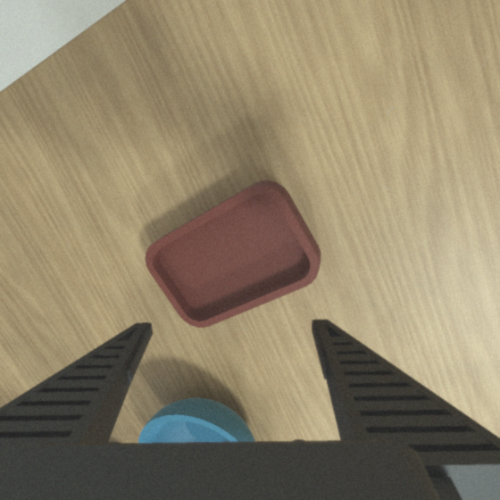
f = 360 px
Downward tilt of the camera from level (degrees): 63 deg
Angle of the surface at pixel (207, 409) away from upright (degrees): 14 deg
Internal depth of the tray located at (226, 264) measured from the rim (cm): 0.8 centimetres
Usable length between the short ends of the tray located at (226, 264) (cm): 8.1 centimetres
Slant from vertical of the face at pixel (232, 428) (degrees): 7 deg
